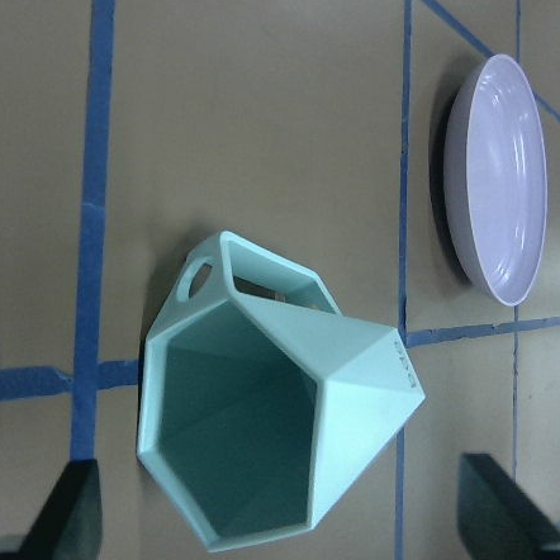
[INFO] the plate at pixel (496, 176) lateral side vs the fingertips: Right
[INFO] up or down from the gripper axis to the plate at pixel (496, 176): Up
